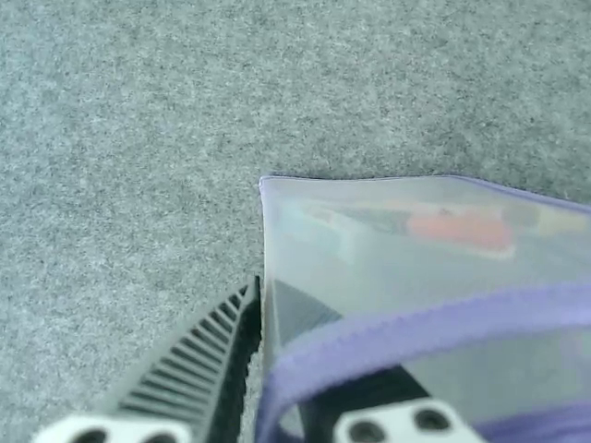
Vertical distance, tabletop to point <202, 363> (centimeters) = 18
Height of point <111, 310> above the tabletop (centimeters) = 0
